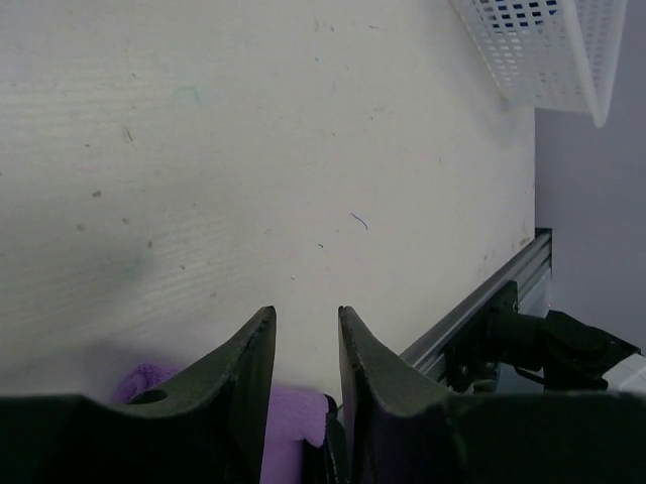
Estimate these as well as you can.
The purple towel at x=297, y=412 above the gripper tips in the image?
no
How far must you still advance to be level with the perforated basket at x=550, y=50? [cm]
29.2
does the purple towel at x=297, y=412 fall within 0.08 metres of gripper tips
no
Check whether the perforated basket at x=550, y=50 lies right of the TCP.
yes
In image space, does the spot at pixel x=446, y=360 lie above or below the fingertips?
below
